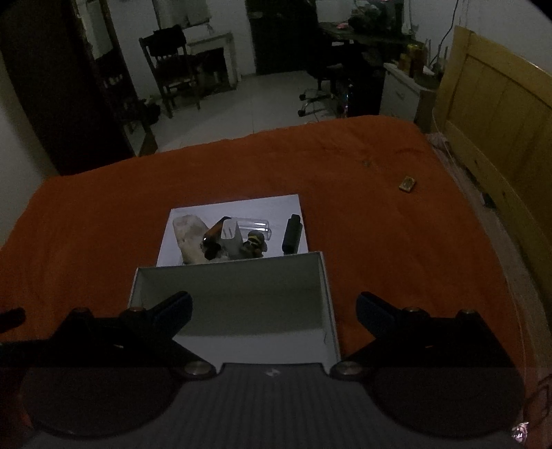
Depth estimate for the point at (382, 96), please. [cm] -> 119.9
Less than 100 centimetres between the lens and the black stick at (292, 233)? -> Yes.
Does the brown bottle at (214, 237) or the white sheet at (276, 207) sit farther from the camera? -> white sheet
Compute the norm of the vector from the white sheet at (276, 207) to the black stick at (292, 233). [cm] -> 11.4
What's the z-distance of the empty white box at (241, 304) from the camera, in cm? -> 53.4
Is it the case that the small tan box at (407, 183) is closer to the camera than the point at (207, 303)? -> No.
